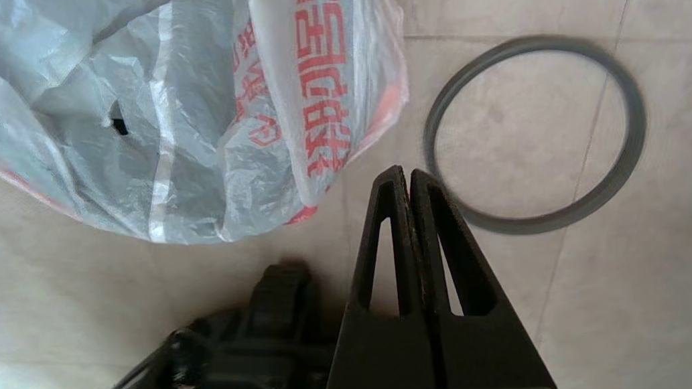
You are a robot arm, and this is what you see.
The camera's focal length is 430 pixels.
Q1. How far into the scene is pixel (137, 355), counting from the camera, in inches? No need to be exact. Leave out the unit.
A1. 32

Q2. What's the distance from my viewpoint to pixel (630, 129), in inches? No need to be exact. Leave out the unit.
A2. 19

Q3. How far is pixel (602, 302) from me, looking through this camera, in inches? No need to be exact. Leave out the unit.
A3. 24

Q4. So how much further back is pixel (323, 321) than pixel (216, 341), then, in inches? No need to be exact. Leave out the unit.
A4. 8

Q5. Which object has the greater depth, pixel (555, 148) or pixel (320, 254)?
A5. pixel (320, 254)

Q6. How far is it from pixel (137, 355) over to pixel (320, 254), in inches? No need to be exact. Leave out the unit.
A6. 18

